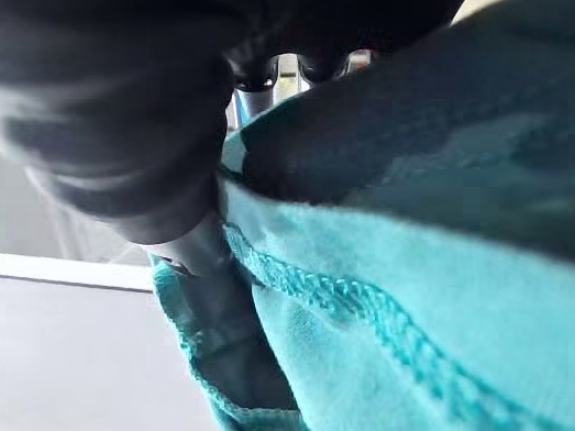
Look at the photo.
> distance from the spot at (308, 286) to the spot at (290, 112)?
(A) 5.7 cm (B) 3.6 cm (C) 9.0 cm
B
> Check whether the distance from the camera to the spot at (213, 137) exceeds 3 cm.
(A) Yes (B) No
A
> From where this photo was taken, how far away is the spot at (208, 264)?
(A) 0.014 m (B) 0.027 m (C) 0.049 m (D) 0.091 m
D
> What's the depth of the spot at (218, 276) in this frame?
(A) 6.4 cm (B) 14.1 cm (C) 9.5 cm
C
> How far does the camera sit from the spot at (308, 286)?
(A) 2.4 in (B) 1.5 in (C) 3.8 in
A
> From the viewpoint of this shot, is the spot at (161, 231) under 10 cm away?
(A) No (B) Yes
B
